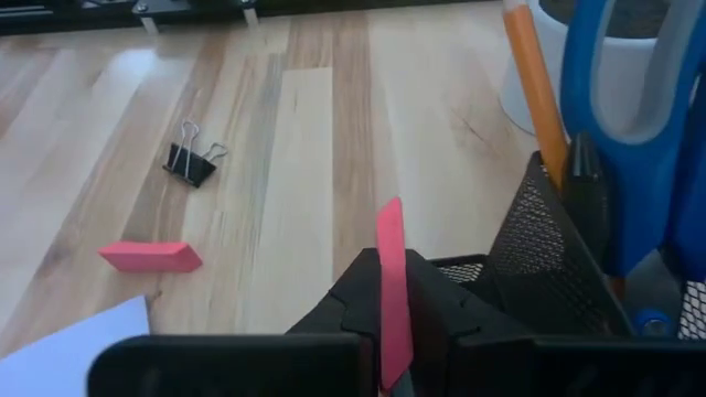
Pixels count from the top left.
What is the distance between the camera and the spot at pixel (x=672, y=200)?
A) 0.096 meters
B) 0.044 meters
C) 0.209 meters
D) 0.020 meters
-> A
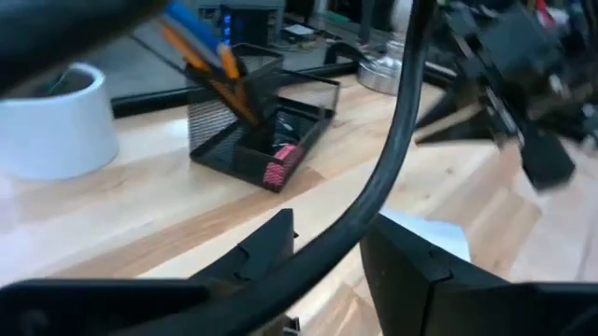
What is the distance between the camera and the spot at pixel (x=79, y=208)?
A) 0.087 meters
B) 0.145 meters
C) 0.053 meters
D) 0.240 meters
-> D
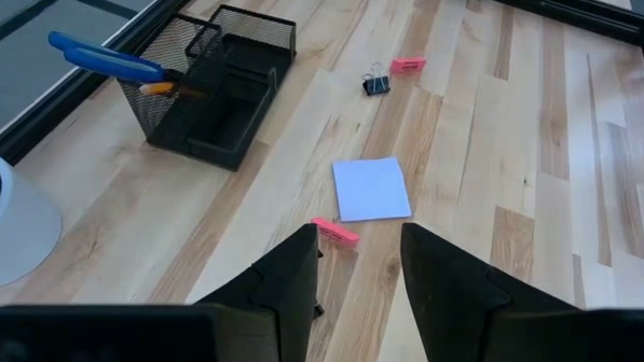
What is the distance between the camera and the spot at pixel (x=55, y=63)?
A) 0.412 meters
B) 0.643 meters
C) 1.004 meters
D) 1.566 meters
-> D
